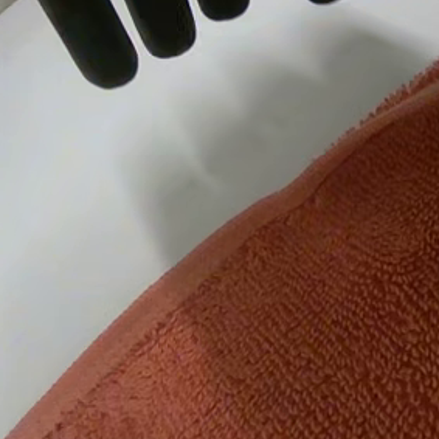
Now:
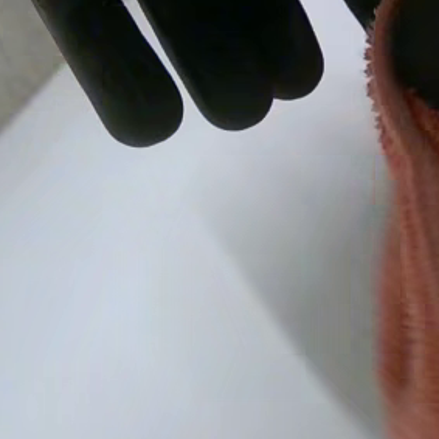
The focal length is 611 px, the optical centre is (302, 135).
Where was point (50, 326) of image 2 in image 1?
[78, 143]
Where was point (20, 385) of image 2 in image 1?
[38, 201]
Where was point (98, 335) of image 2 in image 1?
[144, 141]
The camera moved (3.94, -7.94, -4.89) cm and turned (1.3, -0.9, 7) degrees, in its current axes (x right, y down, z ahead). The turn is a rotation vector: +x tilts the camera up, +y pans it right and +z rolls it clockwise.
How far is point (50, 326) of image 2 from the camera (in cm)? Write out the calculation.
Match in image 1: (78, 143)
Lens distortion: small
With the camera's turn undone = (78, 143) rotated by (-1.3, 0.9, -7) degrees = (92, 183)
Shift in y = 183 - 326 = -143 px
Pixels from centre = 183 - 135 = 48 px
Depth = (focal length × move down - pixels from centre × move ahead) / shift = (611 × (-7.94) - 48 × (-4.89)) / (-143) = (-4851.34 - (-234.72)) / (-143) = -4616.62 / (-143) = 32.3 cm
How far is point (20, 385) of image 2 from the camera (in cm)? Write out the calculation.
Match in image 1: (38, 201)
Lens distortion: small
With the camera's turn undone = (38, 201) rotated by (-1.3, 0.9, -7) degrees = (59, 246)
Shift in y = 246 - 385 = -139 px
Pixels from centre = 246 - 135 = 111 px
Depth = (focal length × move down - pixels from centre × move ahead) / shift = (611 × (-7.94) - 111 × (-4.89)) / (-139) = (-4851.34 - (-542.79)) / (-139) = -4308.55 / (-139) = 31.0 cm
